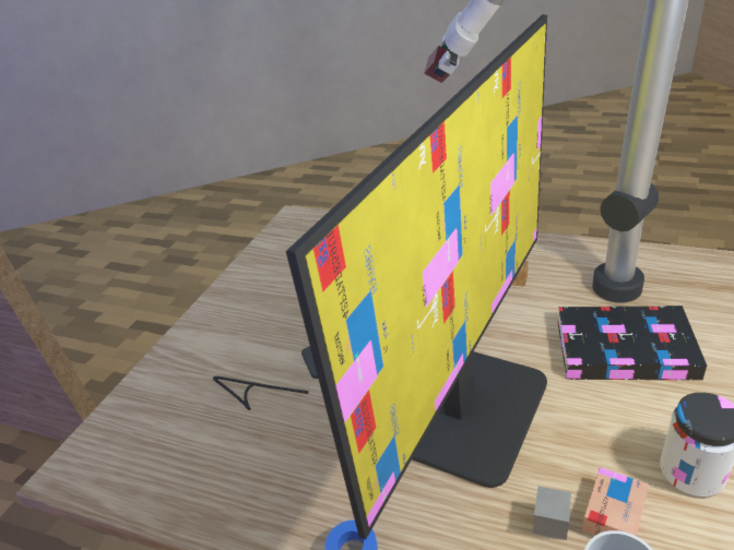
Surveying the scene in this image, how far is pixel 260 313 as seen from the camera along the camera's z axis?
44.35 inches

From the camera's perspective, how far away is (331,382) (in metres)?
0.483

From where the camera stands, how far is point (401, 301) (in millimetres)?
567

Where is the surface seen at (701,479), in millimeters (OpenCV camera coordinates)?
(397, 243, 697)

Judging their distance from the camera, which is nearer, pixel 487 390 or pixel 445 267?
pixel 445 267

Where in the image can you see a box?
(615, 503)

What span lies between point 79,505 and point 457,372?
1.785 feet

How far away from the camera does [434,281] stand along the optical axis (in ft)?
2.060

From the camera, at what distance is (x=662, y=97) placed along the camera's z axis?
81.3cm

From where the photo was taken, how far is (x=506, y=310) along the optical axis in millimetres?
1042

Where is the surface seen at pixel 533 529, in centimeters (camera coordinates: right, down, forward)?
(19.9, 30.4, 71.2)

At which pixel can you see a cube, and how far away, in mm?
[552,513], 692 mm

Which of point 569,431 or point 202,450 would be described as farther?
point 202,450

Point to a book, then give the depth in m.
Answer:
(629, 344), 0.897 m

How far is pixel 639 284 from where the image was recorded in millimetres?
1001

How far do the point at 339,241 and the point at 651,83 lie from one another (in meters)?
0.589

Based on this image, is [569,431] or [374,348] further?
[569,431]

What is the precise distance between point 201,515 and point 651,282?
820 millimetres

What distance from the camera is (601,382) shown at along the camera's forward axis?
2.905 feet

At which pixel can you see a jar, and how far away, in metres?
[702,443], 0.668 metres

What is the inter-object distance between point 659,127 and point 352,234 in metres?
0.601
